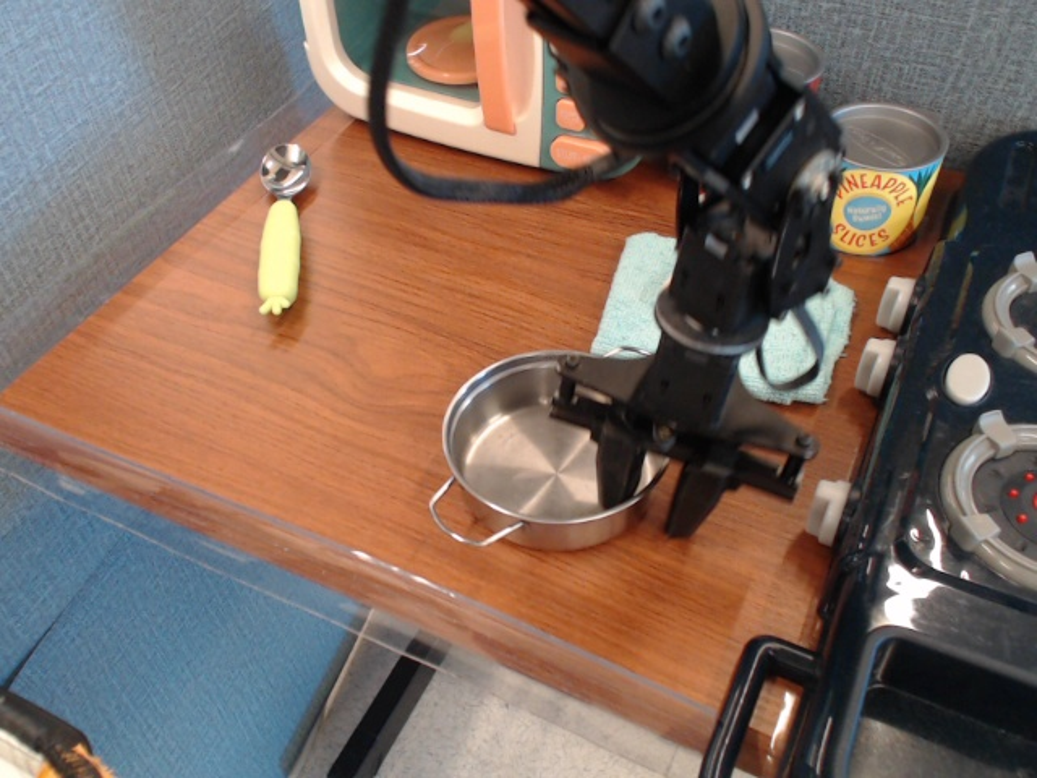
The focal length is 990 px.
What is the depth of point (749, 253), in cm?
31.0
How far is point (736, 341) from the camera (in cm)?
33.2
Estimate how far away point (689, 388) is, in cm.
35.5
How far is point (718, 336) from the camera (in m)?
0.330
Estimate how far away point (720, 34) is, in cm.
21.5
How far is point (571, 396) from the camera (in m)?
0.394
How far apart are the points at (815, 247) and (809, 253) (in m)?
0.003
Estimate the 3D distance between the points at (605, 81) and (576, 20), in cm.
3.1
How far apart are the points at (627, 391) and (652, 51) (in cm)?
18.4
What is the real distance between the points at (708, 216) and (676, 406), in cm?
7.5
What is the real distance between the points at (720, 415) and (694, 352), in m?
0.047
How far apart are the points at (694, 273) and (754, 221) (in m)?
0.026
